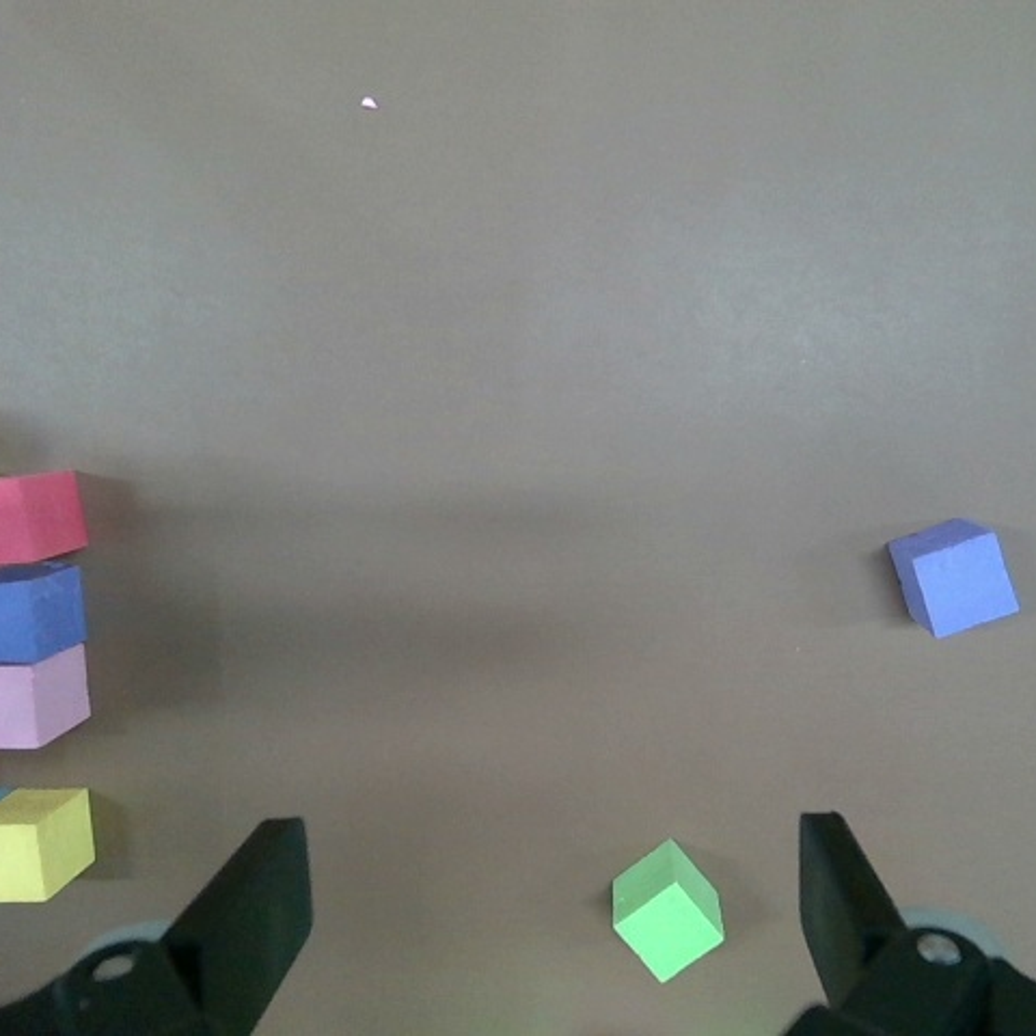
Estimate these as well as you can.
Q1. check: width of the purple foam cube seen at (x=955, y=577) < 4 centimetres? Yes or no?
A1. No

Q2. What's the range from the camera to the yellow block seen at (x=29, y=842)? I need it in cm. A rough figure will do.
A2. 63

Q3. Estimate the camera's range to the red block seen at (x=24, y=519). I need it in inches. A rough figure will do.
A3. 23

